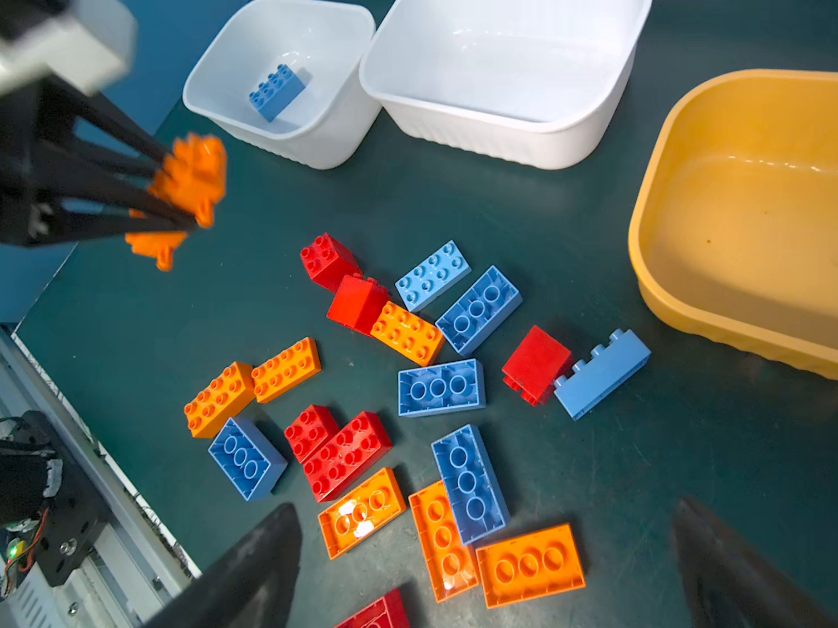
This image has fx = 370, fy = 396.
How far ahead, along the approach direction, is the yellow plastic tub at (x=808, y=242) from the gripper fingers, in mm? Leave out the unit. 196
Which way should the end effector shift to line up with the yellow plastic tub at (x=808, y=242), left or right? right
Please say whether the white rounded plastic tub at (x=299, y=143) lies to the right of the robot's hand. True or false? false
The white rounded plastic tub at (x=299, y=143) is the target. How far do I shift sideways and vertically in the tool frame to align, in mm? 179 to the left and 68 up
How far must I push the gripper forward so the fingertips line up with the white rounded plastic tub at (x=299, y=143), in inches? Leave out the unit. 13.7
